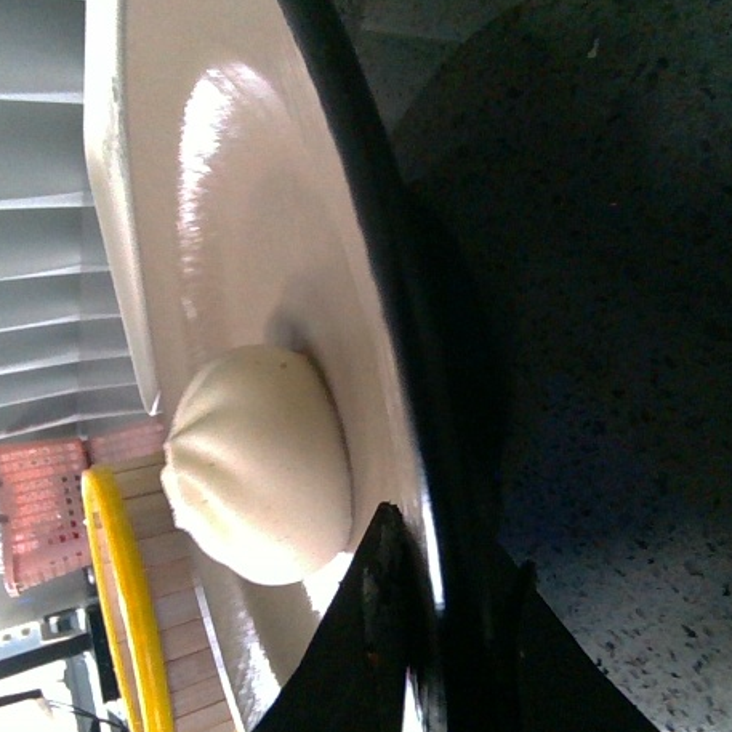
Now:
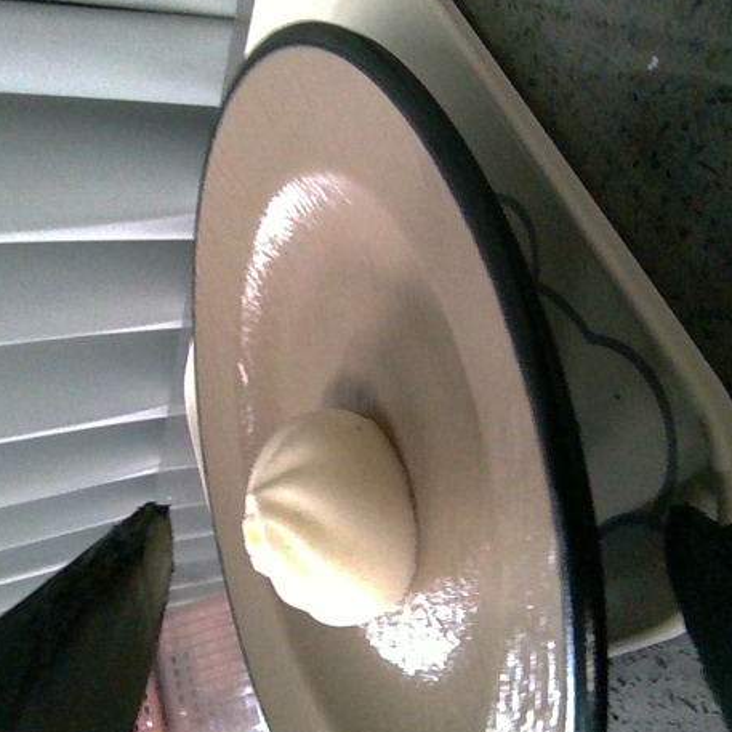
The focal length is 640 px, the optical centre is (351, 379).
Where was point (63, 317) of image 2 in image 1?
out of view
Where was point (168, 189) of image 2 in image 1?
out of view
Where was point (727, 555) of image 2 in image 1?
on the gripper
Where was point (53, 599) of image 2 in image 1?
on the gripper
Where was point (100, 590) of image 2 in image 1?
on the gripper
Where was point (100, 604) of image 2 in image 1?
on the gripper
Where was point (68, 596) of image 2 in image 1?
on the gripper
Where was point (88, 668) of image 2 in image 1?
on the gripper
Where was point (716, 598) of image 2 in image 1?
on the gripper
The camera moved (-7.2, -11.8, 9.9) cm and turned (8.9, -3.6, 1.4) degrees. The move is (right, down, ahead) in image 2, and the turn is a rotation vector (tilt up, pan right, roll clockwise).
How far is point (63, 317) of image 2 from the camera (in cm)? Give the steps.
In image 1: out of view, so can't triangulate
Depth by eye: about 48.5 cm
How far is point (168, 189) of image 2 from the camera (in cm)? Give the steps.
In image 1: out of view, so can't triangulate
Depth by eye: about 41.3 cm
